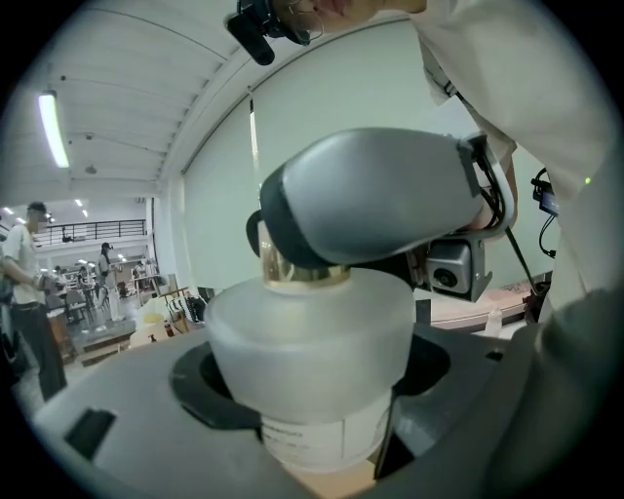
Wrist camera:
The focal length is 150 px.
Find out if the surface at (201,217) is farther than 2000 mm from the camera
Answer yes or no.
No
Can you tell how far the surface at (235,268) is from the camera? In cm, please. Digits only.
118.8
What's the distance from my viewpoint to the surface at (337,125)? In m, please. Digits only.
0.700
